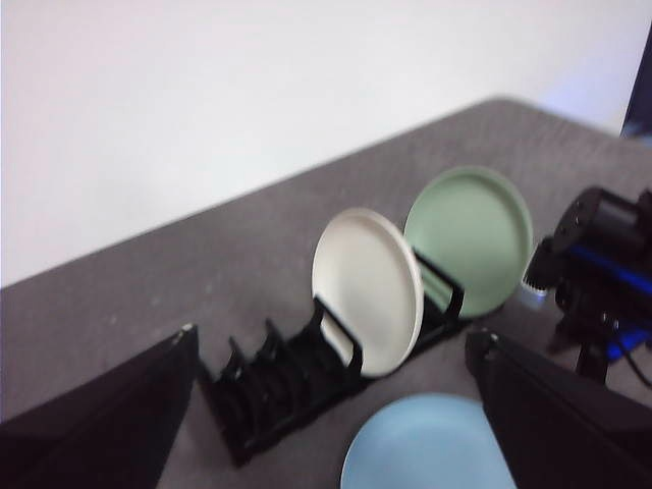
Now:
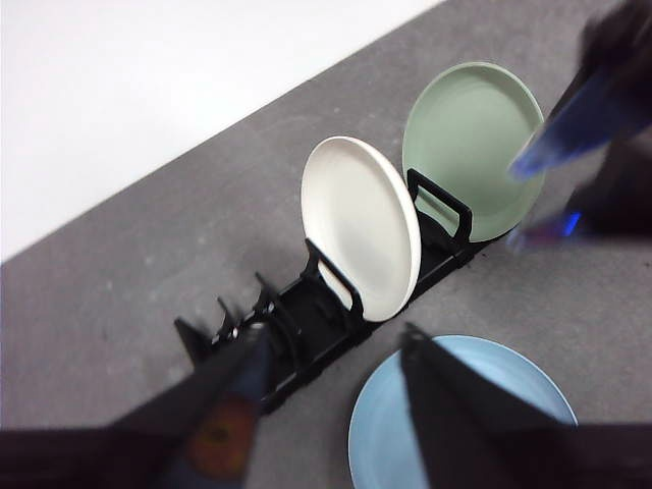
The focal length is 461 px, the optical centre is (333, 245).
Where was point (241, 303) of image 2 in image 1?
[245, 347]
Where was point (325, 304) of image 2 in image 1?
[325, 356]
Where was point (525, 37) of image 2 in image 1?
[508, 157]
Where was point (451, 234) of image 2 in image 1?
[443, 309]
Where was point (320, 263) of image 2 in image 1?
[324, 318]
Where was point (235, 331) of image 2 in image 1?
[239, 372]
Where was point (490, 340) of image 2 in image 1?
[472, 406]
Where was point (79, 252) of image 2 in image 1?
[87, 286]
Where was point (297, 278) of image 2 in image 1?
[300, 331]
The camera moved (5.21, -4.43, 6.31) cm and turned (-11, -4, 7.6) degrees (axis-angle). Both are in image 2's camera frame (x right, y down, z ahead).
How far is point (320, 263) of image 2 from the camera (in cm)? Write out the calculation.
In image 1: (324, 318)
Lens distortion: small
With the camera's turn undone = (324, 318) rotated by (11, 4, -7.6) degrees = (360, 228)
Parallax in x = 360 - 320 = 40 px
Pixels from centre = 360 - 333 = 27 px
Depth = (focal length * move right - pixels from centre * move ahead) / parallax = (461 * 5.21 - 27 * 6.31) / 40 = (2401.81 - 170.37) / 40 = 2231.44 / 40 = 55.8 cm
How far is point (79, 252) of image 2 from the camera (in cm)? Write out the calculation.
In image 1: (87, 286)
Lens distortion: small
With the camera's turn undone = (87, 286) rotated by (11, 4, -7.6) degrees = (129, 227)
Parallax in x = 129 - 79 = 50 px
Pixels from centre = 129 - 333 = -204 px
Depth = (focal length * move right - pixels from centre * move ahead) / parallax = (461 * 5.21 - (-204) * 6.31) / 50 = (2401.81 - (-1287.24)) / 50 = 3689.05 / 50 = 73.8 cm
